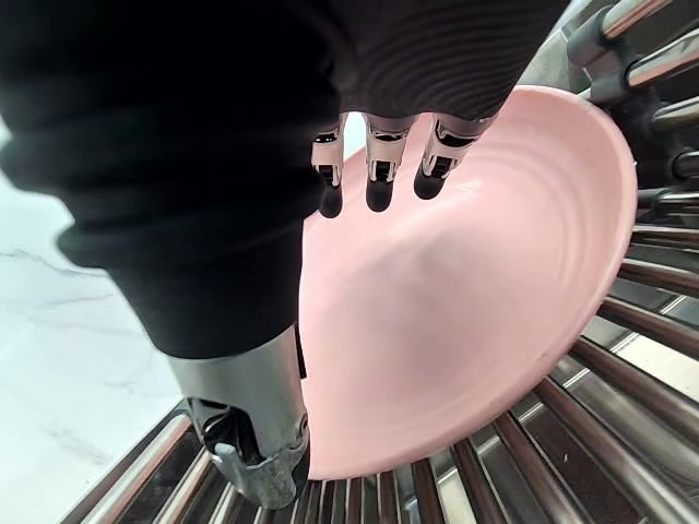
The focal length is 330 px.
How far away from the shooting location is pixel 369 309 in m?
0.184

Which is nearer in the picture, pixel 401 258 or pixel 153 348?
pixel 401 258

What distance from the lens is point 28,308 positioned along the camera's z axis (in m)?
0.410

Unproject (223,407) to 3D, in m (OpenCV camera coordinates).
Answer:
(-0.021, 0.024, 0.060)

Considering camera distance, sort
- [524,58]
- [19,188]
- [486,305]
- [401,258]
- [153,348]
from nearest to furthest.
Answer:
[19,188] → [524,58] → [486,305] → [401,258] → [153,348]

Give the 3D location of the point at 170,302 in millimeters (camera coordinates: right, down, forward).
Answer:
(-25, 4, 49)

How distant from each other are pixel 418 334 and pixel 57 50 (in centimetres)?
14.7

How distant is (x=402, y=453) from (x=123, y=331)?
432mm

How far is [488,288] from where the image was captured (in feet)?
0.466

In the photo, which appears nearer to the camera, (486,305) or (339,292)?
(486,305)

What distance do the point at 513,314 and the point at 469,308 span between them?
0.073 feet

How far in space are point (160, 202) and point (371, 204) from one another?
0.135 metres

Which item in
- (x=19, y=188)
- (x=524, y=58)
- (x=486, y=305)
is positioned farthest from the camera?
(x=486, y=305)

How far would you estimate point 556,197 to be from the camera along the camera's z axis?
130 mm

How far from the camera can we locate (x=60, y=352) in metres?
0.420

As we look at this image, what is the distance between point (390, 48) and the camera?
0.061 metres

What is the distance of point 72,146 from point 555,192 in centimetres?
14.9

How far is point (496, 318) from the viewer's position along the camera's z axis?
0.128 metres

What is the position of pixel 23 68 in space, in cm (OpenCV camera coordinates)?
(-3.4, -2.2, 3.5)

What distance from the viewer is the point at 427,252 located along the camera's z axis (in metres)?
0.174

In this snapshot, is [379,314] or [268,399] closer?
[268,399]

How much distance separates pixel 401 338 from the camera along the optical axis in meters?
0.160

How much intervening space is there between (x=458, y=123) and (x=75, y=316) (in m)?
0.484
